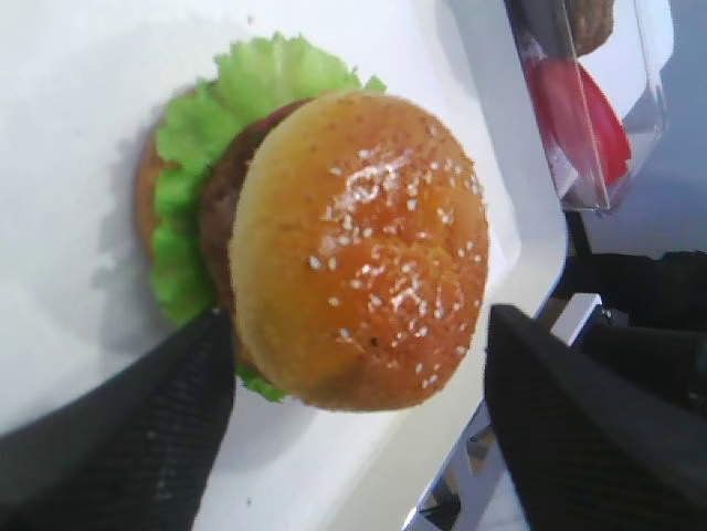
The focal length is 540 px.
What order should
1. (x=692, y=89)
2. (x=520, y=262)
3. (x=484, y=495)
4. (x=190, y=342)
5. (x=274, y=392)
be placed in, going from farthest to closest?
(x=692, y=89) → (x=484, y=495) → (x=520, y=262) → (x=274, y=392) → (x=190, y=342)

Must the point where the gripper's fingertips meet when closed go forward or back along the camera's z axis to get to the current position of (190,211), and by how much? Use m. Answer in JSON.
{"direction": "forward", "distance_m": 0.026}

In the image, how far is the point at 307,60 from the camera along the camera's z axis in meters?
0.180

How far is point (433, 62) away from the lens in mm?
273

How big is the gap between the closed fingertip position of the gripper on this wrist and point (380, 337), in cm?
1.2

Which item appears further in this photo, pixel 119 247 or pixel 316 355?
pixel 119 247

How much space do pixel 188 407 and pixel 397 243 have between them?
0.052m

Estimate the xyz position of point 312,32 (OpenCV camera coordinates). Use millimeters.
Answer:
(-17, -81, 212)

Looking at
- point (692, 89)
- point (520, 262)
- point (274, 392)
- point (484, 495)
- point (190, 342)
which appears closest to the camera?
point (190, 342)

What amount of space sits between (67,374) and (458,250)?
11.0 cm

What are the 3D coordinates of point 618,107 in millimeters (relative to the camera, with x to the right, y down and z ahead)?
(183, -93, 380)

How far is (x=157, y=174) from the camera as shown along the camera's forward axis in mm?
147

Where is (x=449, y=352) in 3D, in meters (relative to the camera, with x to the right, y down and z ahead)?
(0.022, 0.026, 0.126)

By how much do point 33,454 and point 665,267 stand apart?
1.595m

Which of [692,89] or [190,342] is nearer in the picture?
[190,342]

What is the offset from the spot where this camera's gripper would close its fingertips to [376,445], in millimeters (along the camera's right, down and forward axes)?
(8, 61, 117)

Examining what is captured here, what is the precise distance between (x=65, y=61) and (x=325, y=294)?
10.0 centimetres

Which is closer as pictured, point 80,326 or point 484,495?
point 80,326

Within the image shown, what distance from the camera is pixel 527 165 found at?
314mm

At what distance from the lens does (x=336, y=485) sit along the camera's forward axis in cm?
22.0

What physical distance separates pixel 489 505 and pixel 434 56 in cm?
40.6

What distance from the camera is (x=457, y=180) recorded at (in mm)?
131

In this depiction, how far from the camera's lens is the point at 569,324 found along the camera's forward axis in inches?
19.33

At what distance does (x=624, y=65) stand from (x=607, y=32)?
0.357 feet

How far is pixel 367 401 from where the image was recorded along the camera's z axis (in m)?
0.120

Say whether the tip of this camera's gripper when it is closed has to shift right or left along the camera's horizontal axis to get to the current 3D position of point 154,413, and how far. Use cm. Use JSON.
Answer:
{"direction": "left", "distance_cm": 3.0}

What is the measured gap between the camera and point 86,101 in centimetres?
15.0
